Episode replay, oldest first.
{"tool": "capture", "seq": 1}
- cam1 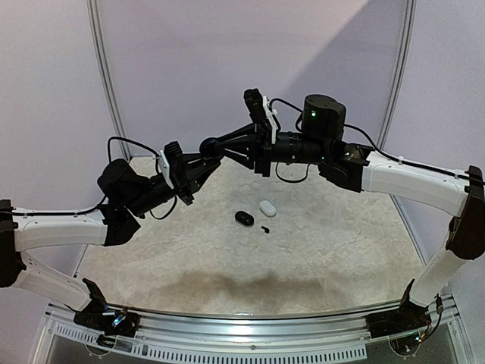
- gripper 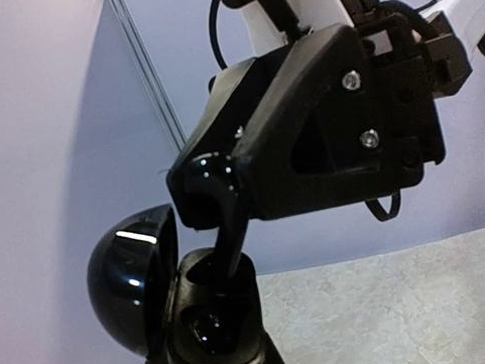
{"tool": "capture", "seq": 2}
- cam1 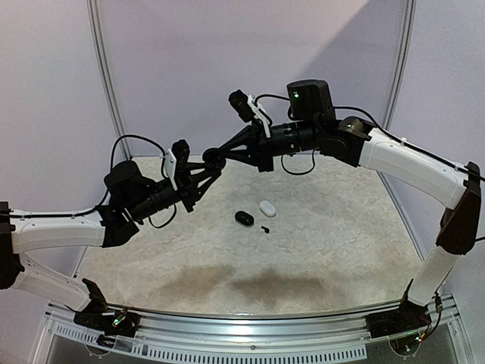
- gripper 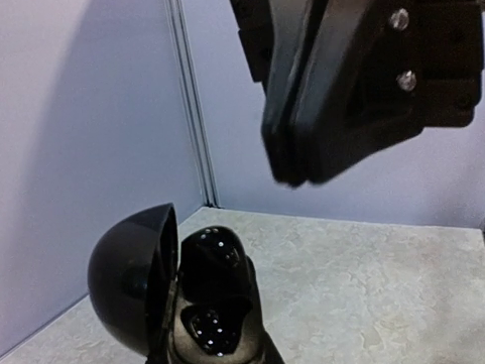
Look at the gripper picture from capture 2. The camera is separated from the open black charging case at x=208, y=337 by 6 centimeters.
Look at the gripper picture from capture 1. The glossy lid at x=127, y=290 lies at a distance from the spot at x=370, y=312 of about 60 centimeters.
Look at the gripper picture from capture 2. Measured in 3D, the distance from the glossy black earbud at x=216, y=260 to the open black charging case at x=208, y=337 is 2 centimeters.
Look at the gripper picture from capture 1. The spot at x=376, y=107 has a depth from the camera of 11 centimeters.
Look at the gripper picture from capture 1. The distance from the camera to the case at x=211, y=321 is 7 centimeters.
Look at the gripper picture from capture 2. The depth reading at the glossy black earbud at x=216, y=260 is 8 centimeters.
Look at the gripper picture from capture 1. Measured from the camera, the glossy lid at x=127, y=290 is 6 centimeters away.
